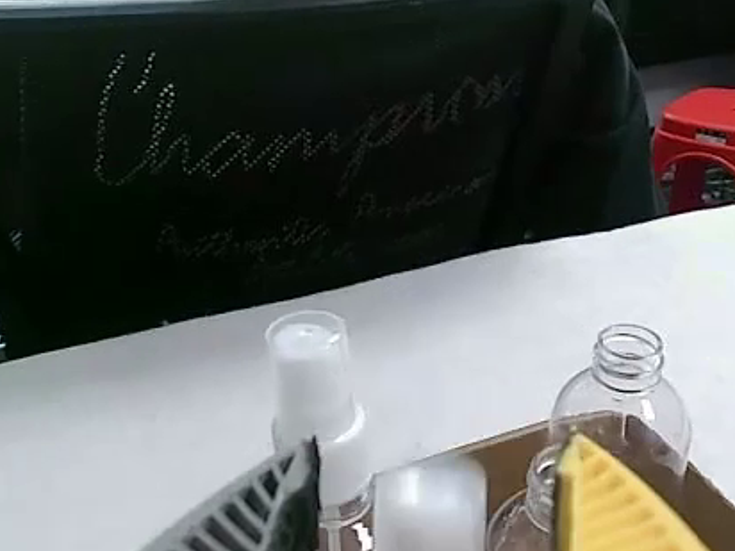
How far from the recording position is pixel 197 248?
559 millimetres

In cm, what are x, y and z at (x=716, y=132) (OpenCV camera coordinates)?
(74.9, -30.6, 173.8)

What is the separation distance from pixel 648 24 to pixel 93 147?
2107mm

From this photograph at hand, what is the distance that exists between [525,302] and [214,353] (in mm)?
176

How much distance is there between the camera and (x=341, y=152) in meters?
0.542

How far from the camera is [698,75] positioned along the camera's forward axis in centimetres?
237.4

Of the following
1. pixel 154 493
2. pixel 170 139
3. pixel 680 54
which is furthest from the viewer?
pixel 680 54

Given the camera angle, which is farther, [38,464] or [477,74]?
[477,74]

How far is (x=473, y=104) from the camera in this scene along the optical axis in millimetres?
550

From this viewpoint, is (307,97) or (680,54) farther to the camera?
(680,54)

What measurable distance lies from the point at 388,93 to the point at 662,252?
20.0 centimetres

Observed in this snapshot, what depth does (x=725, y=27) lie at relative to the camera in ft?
7.585

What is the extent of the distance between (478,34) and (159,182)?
223 millimetres

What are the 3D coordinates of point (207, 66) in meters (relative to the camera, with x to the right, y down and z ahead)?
(-0.092, -0.120, 0.472)

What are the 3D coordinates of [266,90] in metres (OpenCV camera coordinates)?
(-0.061, -0.112, 0.493)

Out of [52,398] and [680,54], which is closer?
[52,398]

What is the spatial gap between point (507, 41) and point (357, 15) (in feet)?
0.359

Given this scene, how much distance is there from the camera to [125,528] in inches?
13.58

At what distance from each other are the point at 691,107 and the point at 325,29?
159.2cm

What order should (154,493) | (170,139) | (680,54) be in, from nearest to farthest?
(154,493) < (170,139) < (680,54)

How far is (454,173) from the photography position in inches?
23.20

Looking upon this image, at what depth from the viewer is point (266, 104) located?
0.500 metres

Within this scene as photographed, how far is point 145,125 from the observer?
49.4cm
